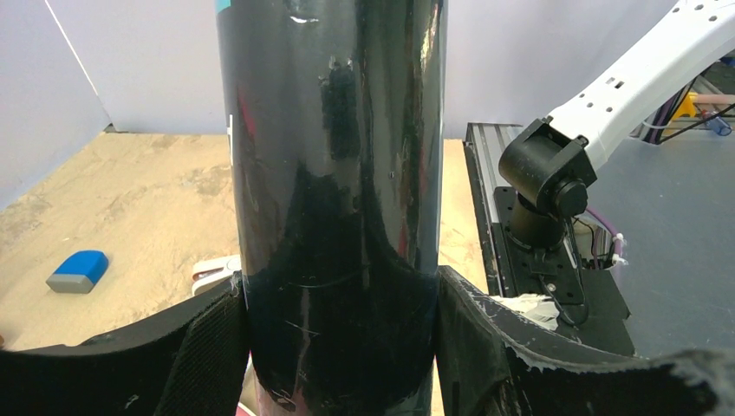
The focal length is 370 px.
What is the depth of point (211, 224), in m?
0.517
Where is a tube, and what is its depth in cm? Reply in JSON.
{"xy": [333, 64], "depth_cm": 8.0}
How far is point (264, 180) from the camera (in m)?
0.091
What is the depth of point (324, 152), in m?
0.086
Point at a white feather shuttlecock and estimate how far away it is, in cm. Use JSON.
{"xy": [531, 305], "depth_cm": 33.5}
